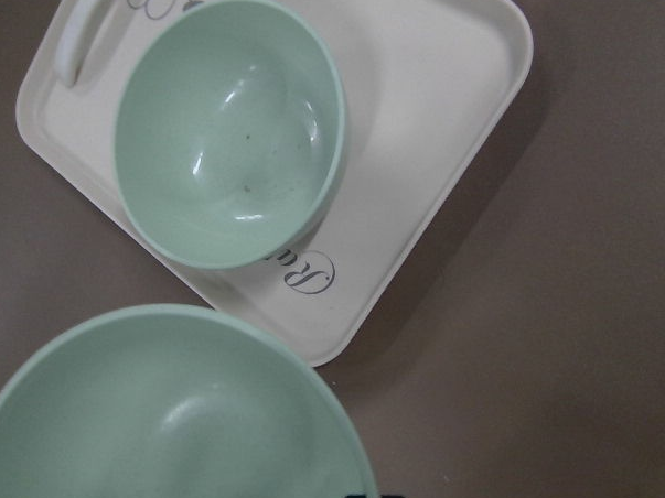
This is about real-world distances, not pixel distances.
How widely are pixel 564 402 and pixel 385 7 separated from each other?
22.4 cm

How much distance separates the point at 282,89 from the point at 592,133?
0.535ft

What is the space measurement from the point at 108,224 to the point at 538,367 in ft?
0.921

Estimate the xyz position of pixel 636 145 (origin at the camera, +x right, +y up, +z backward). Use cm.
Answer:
(13.9, 4.7, -23.3)

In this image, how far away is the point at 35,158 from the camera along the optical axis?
375mm

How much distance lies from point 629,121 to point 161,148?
0.241 meters

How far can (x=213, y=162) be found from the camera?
0.997 ft

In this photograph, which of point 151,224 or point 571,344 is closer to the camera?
point 571,344

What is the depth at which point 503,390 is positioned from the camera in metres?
0.250

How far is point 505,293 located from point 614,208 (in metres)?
0.063

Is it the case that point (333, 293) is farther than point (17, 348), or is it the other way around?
point (17, 348)

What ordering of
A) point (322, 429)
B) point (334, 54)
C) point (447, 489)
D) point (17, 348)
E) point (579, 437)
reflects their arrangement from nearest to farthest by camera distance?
point (322, 429), point (579, 437), point (447, 489), point (334, 54), point (17, 348)

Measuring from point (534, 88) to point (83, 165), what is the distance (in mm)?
294

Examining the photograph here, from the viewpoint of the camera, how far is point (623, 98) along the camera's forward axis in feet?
0.774

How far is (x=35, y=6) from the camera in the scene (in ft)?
1.257

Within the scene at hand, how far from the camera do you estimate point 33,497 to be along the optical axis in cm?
17.9

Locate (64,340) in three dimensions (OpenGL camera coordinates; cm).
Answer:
(-9.2, -3.2, -17.6)

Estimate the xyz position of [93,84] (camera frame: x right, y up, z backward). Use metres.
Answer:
(-0.168, 0.116, -0.356)

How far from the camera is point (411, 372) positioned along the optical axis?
0.266m

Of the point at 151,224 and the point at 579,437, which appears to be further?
the point at 151,224

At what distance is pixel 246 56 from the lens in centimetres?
27.9

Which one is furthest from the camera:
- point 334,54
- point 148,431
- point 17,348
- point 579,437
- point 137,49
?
point 17,348

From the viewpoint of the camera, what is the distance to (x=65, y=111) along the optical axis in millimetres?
365
